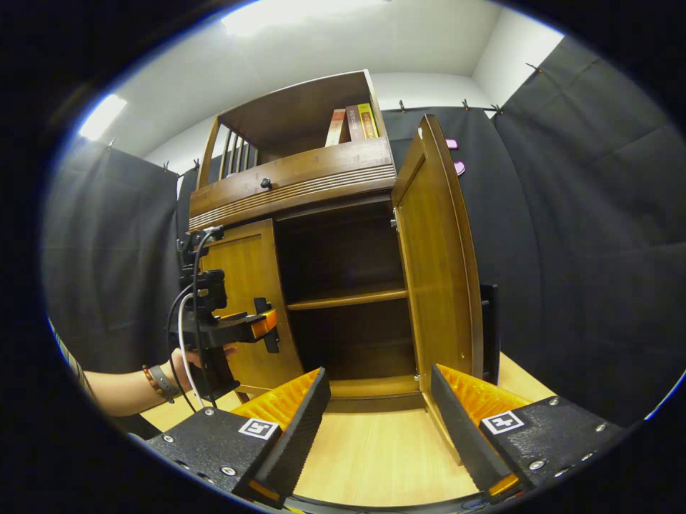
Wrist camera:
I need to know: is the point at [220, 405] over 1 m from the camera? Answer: no
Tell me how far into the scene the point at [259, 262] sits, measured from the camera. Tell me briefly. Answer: Estimated at 0.524 m.
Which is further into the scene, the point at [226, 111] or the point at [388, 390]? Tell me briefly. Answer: The point at [226, 111] is the more distant one.
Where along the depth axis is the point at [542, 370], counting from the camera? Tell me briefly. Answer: That's 0.683 m.
